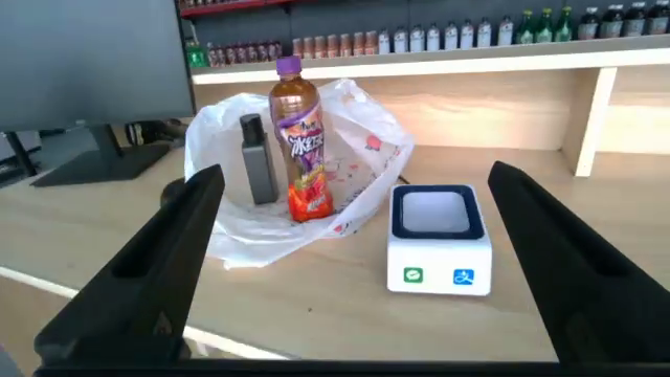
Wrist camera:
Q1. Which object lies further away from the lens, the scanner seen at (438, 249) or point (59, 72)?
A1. Point (59, 72).

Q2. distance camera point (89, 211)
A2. 605 millimeters.

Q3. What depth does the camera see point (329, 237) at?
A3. 450 millimeters.

